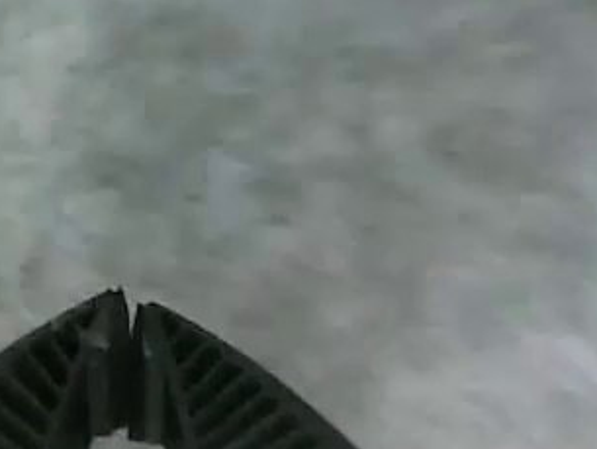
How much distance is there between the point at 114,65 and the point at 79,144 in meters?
0.01

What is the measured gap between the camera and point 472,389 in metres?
0.15

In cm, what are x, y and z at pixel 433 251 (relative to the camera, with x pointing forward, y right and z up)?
(13.8, 2.0, -0.4)

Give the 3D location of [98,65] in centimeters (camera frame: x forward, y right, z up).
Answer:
(11.7, -2.7, 2.2)

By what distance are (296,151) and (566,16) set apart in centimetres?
4.3

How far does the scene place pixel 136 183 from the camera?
12.4cm

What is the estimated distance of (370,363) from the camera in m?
0.14

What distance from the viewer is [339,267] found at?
135mm

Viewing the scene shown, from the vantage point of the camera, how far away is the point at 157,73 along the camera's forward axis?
119 millimetres

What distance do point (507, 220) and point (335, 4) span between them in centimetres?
4.3

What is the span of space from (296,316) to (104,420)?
0.114 feet

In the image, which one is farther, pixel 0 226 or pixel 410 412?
pixel 410 412

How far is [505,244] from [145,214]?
0.06 metres

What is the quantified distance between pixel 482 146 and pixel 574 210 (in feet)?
0.06

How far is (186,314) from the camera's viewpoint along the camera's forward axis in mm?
131

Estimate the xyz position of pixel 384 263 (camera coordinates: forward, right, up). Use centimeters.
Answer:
(13.7, 1.3, -0.6)

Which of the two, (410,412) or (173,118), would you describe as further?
(410,412)

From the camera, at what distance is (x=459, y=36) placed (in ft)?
0.42

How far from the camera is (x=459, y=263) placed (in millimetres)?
140

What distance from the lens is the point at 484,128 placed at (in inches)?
5.24
